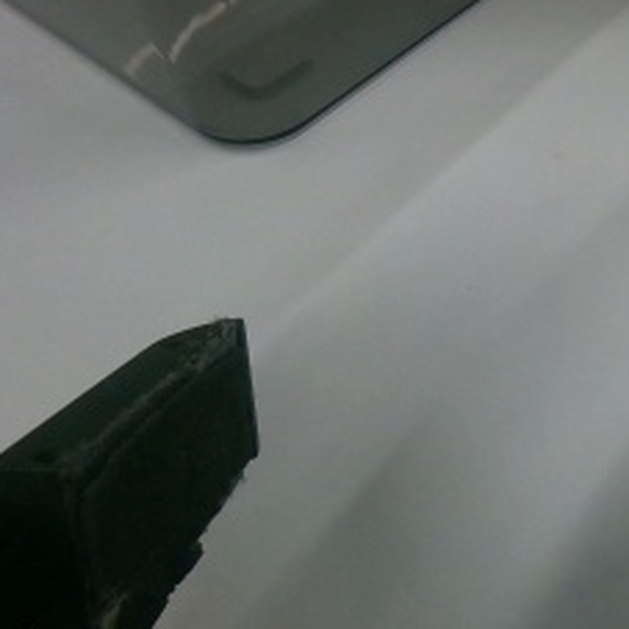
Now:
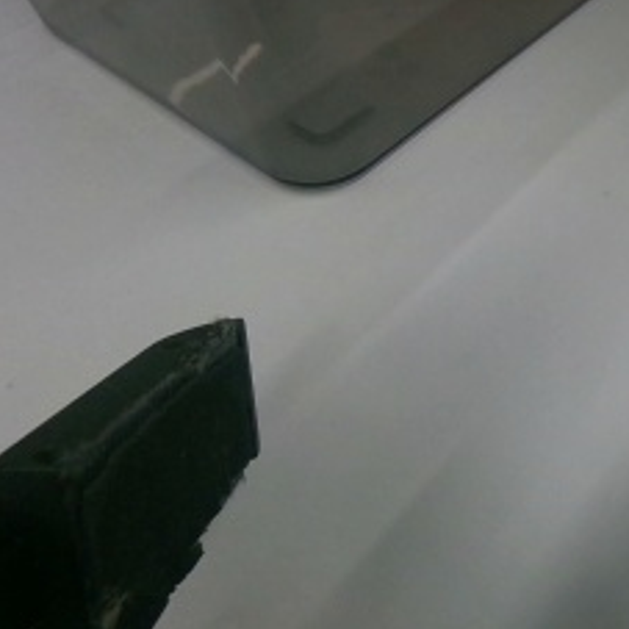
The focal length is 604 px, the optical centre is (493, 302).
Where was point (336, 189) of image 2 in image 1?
[269, 148]
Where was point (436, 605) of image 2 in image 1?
[359, 578]
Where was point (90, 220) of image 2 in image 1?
[0, 176]
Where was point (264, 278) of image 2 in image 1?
[189, 239]
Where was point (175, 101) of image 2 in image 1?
[97, 49]
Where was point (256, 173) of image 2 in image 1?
[184, 128]
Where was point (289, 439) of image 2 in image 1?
hidden
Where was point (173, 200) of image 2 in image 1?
[93, 157]
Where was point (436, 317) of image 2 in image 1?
[371, 281]
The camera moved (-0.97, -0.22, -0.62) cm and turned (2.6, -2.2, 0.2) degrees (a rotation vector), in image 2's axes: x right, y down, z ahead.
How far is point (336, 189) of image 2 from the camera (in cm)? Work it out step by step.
In image 1: (269, 148)
Lens distortion: small
With the camera's turn undone = (269, 148) rotated by (-2.6, 2.2, -0.2) degrees = (297, 179)
Parallax in x = 297 - 336 = -39 px
Pixels from centre = 297 - 493 = -196 px
Depth = (focal length × move right - pixels from centre × move ahead) / parallax = (604 × (-0.97) - (-196) × (-0.62)) / (-39) = (-585.88 - 121.52) / (-39) = -707.4 / (-39) = 18.1 cm
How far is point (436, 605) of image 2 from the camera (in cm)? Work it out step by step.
In image 1: (359, 578)
Lens distortion: small
With the camera's turn undone = (359, 578) rotated by (-2.6, 2.2, -0.2) degrees = (381, 610)
Parallax in x = 381 - 436 = -55 px
Pixels from centre = 381 - 493 = -112 px
Depth = (focal length × move right - pixels from centre × move ahead) / parallax = (604 × (-0.97) - (-112) × (-0.62)) / (-55) = (-585.88 - 69.44) / (-55) = -655.32 / (-55) = 11.9 cm
